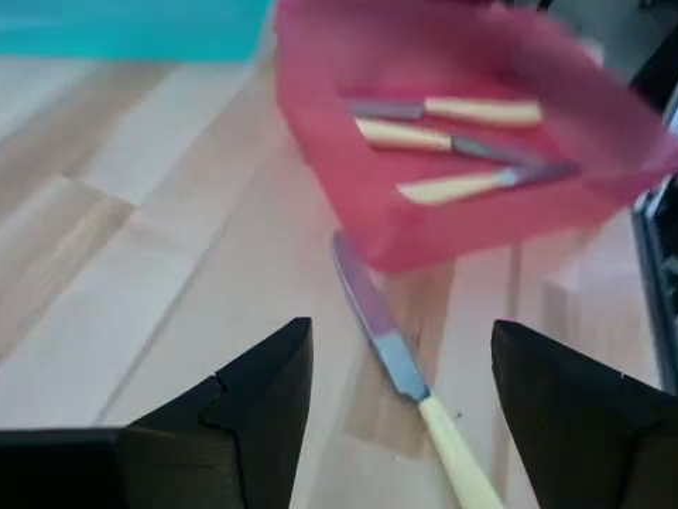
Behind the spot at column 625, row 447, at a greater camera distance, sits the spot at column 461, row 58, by 32.3cm.
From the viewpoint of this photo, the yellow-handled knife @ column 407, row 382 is 21.8cm away.
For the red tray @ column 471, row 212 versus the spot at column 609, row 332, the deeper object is the spot at column 609, row 332.
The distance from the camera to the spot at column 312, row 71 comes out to 25.0cm.
